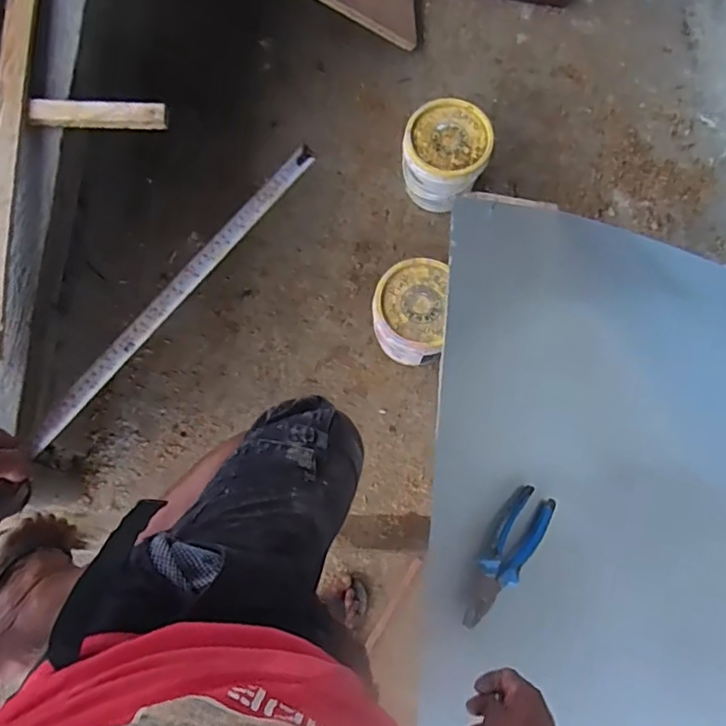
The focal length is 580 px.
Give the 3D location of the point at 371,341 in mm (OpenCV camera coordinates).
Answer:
(22, -54, 1440)

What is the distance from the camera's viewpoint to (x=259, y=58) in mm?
1529

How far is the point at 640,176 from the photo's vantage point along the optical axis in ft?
5.051

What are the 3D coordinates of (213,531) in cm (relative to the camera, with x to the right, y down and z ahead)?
(-13.4, 15.1, 52.5)

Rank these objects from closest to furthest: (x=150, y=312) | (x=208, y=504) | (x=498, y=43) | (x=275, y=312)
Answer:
(x=208, y=504)
(x=150, y=312)
(x=275, y=312)
(x=498, y=43)

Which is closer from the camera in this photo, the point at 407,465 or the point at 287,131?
the point at 407,465

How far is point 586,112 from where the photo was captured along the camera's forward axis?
156.2cm

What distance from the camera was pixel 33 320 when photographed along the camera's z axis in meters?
0.934

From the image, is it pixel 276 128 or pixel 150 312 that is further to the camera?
pixel 276 128

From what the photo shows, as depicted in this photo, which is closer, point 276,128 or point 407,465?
point 407,465

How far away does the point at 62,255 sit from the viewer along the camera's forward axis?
3.967 ft

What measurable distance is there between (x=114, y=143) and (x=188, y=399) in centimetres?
61.8

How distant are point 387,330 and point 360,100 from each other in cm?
71.8

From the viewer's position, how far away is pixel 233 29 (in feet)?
4.887

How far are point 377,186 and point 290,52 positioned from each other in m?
0.442

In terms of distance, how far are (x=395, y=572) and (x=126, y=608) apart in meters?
0.974

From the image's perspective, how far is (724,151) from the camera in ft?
5.057

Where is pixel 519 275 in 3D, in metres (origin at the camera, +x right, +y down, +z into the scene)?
(0.258, -0.143, 0.960)

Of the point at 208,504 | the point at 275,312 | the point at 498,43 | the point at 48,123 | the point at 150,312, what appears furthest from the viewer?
the point at 498,43

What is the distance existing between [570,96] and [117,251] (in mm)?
1251

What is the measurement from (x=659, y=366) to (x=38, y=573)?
3.275ft

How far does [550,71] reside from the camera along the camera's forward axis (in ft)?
5.236

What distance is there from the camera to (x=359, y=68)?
1.587 m
